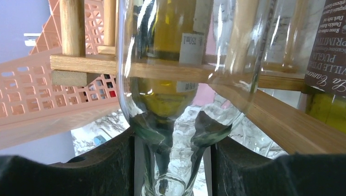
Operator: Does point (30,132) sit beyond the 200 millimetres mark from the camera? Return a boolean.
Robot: true
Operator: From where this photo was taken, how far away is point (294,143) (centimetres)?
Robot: 6.4 centimetres
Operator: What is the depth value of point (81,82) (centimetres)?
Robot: 12.1 centimetres
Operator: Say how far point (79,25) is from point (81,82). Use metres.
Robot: 0.033 metres
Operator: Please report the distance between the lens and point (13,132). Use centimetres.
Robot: 33.0 centimetres
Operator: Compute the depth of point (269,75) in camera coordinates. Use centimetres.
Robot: 12.4 centimetres
